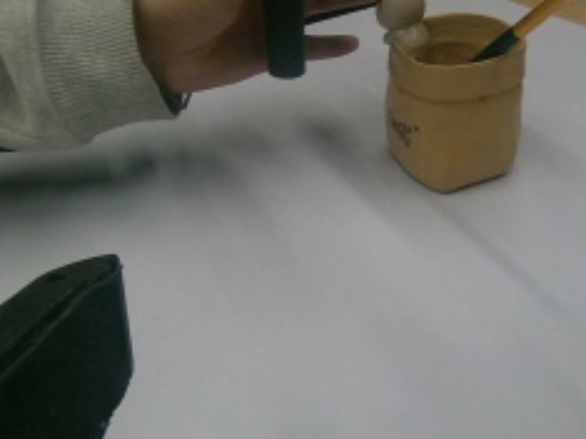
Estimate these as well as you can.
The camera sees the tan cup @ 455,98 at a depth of 10.8 inches.
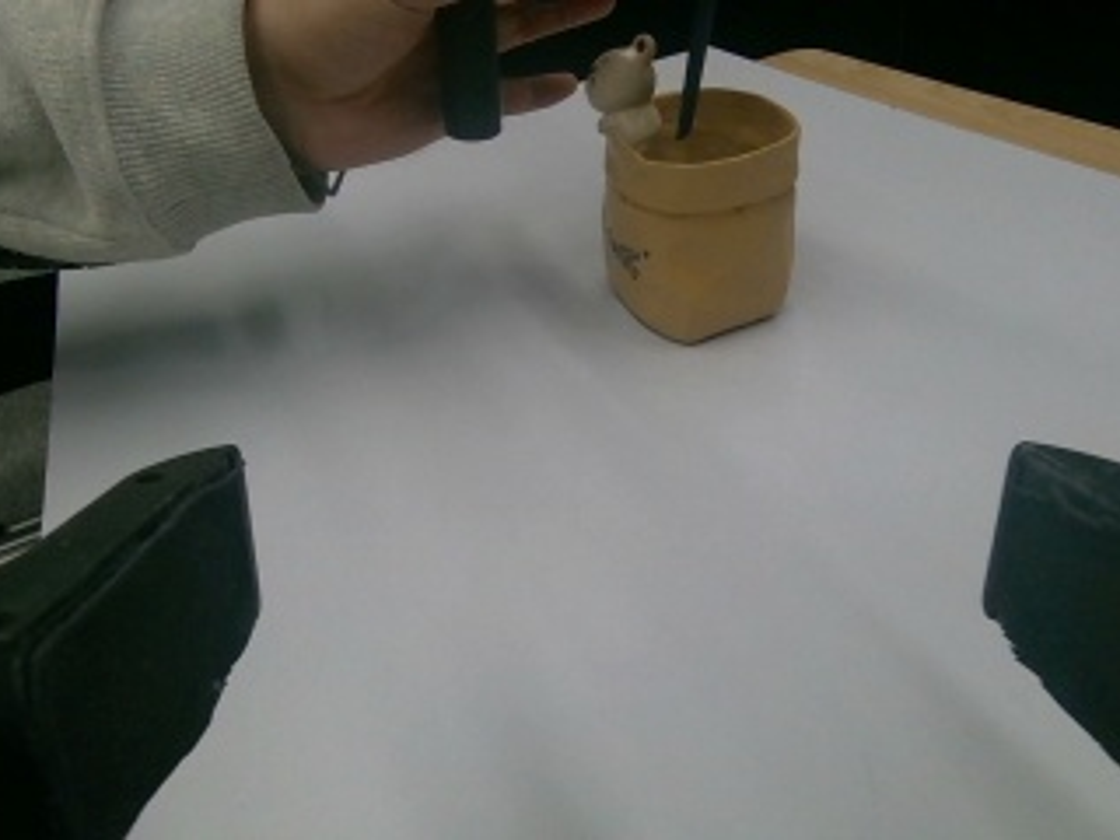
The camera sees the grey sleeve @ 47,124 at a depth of 10.8 inches.
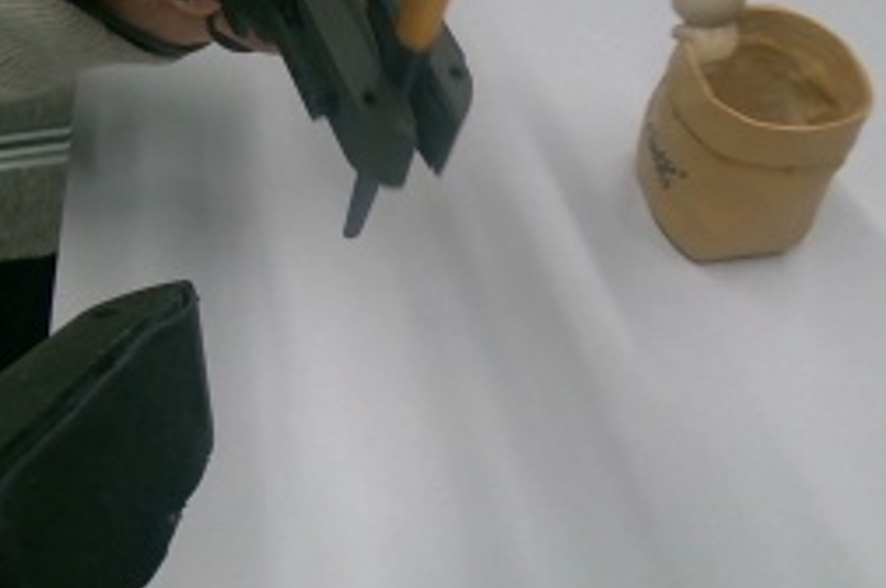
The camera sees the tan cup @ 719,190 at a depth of 11.3 inches.
